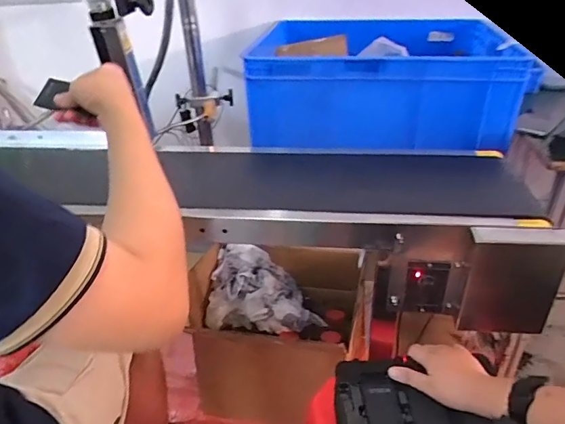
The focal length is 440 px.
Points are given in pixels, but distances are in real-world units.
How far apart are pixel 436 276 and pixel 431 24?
33.67 inches

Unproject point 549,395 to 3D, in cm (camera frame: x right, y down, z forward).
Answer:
(27.9, 19.2, 45.6)

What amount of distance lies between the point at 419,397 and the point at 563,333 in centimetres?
105.5

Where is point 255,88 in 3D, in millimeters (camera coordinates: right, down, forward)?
(-58, -268, 943)

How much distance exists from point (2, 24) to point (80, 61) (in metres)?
0.23

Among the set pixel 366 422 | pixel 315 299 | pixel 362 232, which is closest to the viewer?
pixel 366 422

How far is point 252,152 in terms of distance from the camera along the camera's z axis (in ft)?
2.73

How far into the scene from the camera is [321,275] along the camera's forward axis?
4.258ft

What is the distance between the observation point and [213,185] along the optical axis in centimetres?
88.0

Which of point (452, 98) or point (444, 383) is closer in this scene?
point (444, 383)

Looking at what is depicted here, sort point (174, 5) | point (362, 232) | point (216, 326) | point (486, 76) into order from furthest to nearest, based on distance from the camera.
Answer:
point (216, 326) → point (174, 5) → point (486, 76) → point (362, 232)

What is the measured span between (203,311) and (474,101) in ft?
2.56

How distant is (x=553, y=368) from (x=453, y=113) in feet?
2.90

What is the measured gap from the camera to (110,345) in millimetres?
378

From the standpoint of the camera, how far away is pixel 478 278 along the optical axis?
634 mm

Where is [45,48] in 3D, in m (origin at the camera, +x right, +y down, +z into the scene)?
(-0.764, -0.526, 1.402)

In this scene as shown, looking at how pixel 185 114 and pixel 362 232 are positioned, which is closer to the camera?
pixel 362 232

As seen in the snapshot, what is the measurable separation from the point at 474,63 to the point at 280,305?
0.67 metres

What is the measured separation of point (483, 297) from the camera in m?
0.64

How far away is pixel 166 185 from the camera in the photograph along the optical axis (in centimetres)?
46.6

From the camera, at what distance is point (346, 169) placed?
2.709 feet

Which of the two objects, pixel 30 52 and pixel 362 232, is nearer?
pixel 362 232

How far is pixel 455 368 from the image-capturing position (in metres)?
0.57
